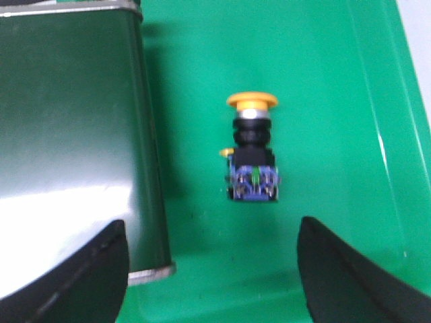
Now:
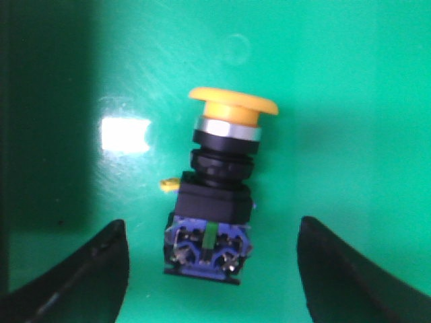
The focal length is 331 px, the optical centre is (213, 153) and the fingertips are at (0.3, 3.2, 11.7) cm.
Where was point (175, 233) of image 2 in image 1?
[235, 177]
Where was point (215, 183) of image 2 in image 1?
[252, 145]
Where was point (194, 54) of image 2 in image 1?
[220, 82]
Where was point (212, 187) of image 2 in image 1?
[251, 148]
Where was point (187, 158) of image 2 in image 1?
[231, 138]
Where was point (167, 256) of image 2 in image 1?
[233, 193]
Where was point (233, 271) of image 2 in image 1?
[272, 196]
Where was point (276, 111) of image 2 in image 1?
[277, 102]
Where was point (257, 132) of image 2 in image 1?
[270, 114]
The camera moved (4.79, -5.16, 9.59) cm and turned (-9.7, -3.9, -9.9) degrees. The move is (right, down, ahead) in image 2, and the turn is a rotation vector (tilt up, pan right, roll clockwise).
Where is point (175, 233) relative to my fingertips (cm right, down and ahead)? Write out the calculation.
In image 1: (235, 177)
Lens distortion: small
With the camera's turn undone = (235, 177) rotated by (9.7, 3.9, 9.9) degrees = (258, 126)
Disparity in y = 126 - 233 = -107 px
Pixels from centre = 126 - 153 = -27 px
Depth = (focal length * move down - pixels from centre * move ahead) / disparity = (331 * (-5.16) - (-27) * 9.59) / (-107) = (-1707.96 - (-258.93)) / (-107) = -1449.03 / (-107) = 13.5 cm
Right of the camera = (x - centre x) * depth / focal length = (175 - 213) * 13.5 / 331 = -1.5 cm
Down from the camera = (y - centre y) * depth / focal length = (233 - 153) * 13.5 / 331 = 3.3 cm
Offset = (right, down, depth) - fingertips = (-1.5, 3.3, 13.5) - (0.3, 3.2, 11.7) = (-1.8, 0.1, 1.8) cm
Is that point where the fingertips would close? no
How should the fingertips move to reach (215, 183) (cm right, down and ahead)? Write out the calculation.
In image 1: (252, 145)
Lens distortion: small
With the camera's turn undone = (252, 145) rotated by (9.7, 3.9, 9.9) degrees = (282, 97)
Disparity in y = 97 - 183 = -86 px
Pixels from centre = 97 - 153 = -56 px
Depth = (focal length * move down - pixels from centre * move ahead) / disparity = (331 * (-5.16) - (-56) * 9.59) / (-86) = (-1707.96 - (-537.04)) / (-86) = -1170.92 / (-86) = 13.6 cm
Right of the camera = (x - centre x) * depth / focal length = (215 - 213) * 13.6 / 331 = 0.1 cm
Down from the camera = (y - centre y) * depth / focal length = (183 - 153) * 13.6 / 331 = 1.2 cm
Offset = (right, down, depth) - fingertips = (0.1, 1.2, 13.6) - (0.3, 3.2, 11.7) = (-0.2, -2.0, 1.9) cm
Is that point where the fingertips would close? no
